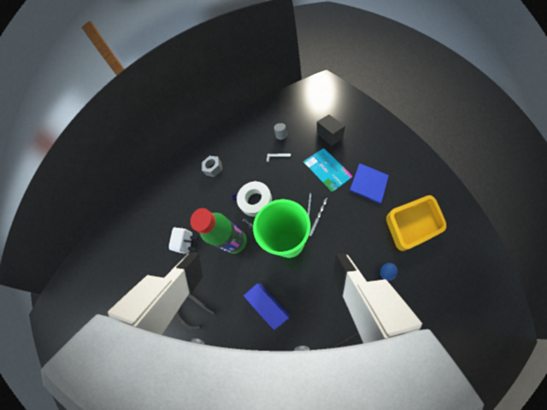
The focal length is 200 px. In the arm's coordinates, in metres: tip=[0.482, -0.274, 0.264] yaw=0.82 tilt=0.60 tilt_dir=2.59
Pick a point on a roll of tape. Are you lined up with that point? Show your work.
Roll of tape: at (248, 193)
Going straight down, the gripper lands at: (289, 276)
Offset right in the picture ≈ -0.073 m
Offset up in the picture ≈ 0.149 m
Picture right, in the arm's axes = (cos(yaw), sin(yaw)) = (cos(0.82), sin(0.82)) = (0.682, 0.731)
Picture up, in the arm's axes = (-sin(yaw), cos(yaw)) = (-0.731, 0.682)
Move = offset right × picture right + offset up × picture up = -0.073 × (0.682, 0.731) + 0.149 × (-0.731, 0.682) = (-0.159, 0.048) m
Goal = tip + move = (0.482, -0.274) + (-0.159, 0.048) = (0.323, -0.226) m
Distance to move = √((-0.159)² + 0.048²) = 0.166 m
Lined up (within 0.02 m)? 0.166 ≥ 0.02, so no
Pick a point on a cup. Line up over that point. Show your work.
Cup: at (282, 228)
Going straight down, the gripper lands at: (289, 276)
Offset right in the picture ≈ -0.009 m
Offset up in the picture ≈ 0.077 m
Picture right, in the arm's axes = (cos(yaw), sin(yaw)) = (cos(0.82), sin(0.82)) = (0.682, 0.731)
Picture up, in the arm's axes = (-sin(yaw), cos(yaw)) = (-0.731, 0.682)
Move = offset right × picture right + offset up × picture up = -0.009 × (0.682, 0.731) + 0.077 × (-0.731, 0.682) = (-0.062, 0.046) m
Goal = tip + move = (0.482, -0.274) + (-0.062, 0.046) = (0.420, -0.228) m
Distance to move = √((-0.062)² + 0.046²) = 0.077 m
Lined up before the move (within 0.02 m)? 0.077 ≥ 0.02, so no
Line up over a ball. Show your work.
Ball: at (388, 272)
Going straight down, the gripper lands at: (289, 276)
Offset right in the picture ≈ 0.157 m
Offset up in the picture ≈ -0.004 m
Picture right, in the arm's axes = (cos(yaw), sin(yaw)) = (cos(0.82), sin(0.82)) = (0.682, 0.731)
Picture up, in the arm's axes = (-sin(yaw), cos(yaw)) = (-0.731, 0.682)
Move = offset right × picture right + offset up × picture up = 0.157 × (0.682, 0.731) + (-0.004) × (-0.731, 0.682) = (0.110, 0.112) m
Goal = tip + move = (0.482, -0.274) + (0.110, 0.112) = (0.592, -0.162) m
Distance to move = √(0.110² + 0.112²) = 0.157 m
Lined up before the move (within 0.02 m)? 0.157 ≥ 0.02, so no
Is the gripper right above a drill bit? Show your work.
Drill bit: at (317, 219)
Going straight down, the gripper lands at: (289, 276)
Offset right in the picture ≈ 0.049 m
Offset up in the picture ≈ 0.095 m
Picture right, in the arm's axes = (cos(yaw), sin(yaw)) = (cos(0.82), sin(0.82)) = (0.682, 0.731)
Picture up, in the arm's axes = (-sin(yaw), cos(yaw)) = (-0.731, 0.682)
Move = offset right × picture right + offset up × picture up = 0.049 × (0.682, 0.731) + 0.095 × (-0.731, 0.682) = (-0.036, 0.101) m
Goal = tip + move = (0.482, -0.274) + (-0.036, 0.101) = (0.446, -0.173) m
Distance to move = √((-0.036)² + 0.101²) = 0.107 m
Lined up (within 0.02 m)? 0.107 ≥ 0.02, so no
